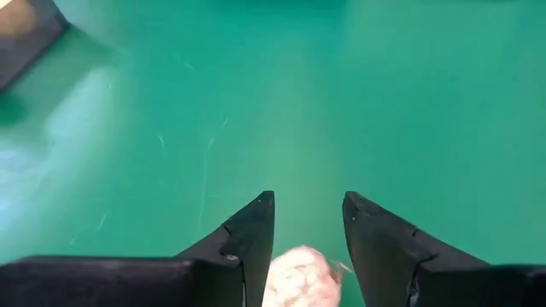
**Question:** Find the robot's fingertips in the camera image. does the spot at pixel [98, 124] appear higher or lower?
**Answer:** higher

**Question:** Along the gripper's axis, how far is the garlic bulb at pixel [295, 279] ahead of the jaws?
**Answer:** ~0.5 inches

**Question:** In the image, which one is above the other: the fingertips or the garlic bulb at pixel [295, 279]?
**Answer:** the fingertips

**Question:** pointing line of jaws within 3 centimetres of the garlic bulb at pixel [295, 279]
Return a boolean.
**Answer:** false

